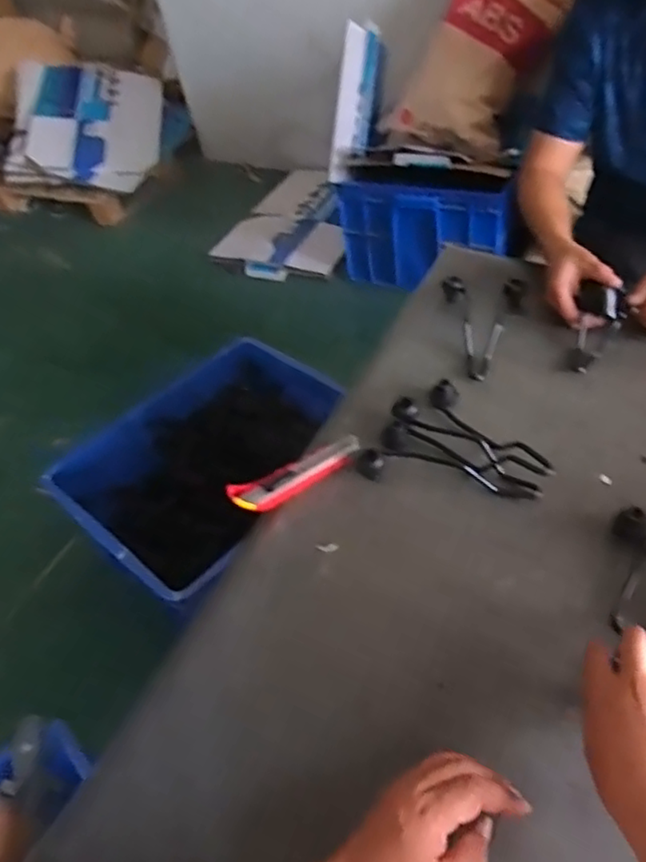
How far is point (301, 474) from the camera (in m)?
0.675
